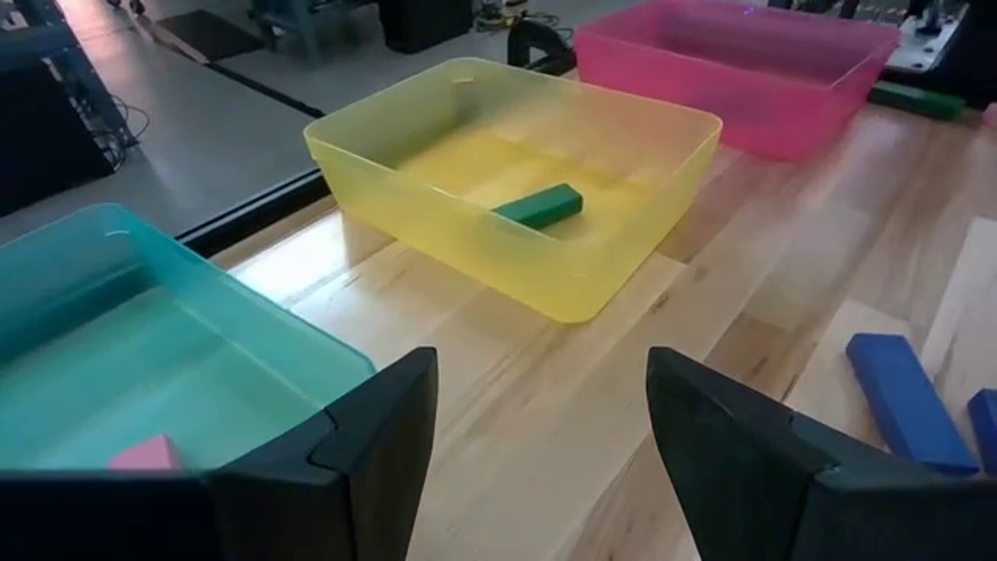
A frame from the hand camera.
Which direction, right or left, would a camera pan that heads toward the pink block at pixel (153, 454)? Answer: left
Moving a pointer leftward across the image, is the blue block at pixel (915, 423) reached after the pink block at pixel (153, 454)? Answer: no
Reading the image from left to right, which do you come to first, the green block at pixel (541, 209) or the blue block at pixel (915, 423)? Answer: the green block
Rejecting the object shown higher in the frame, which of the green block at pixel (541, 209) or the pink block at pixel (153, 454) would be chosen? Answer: the pink block
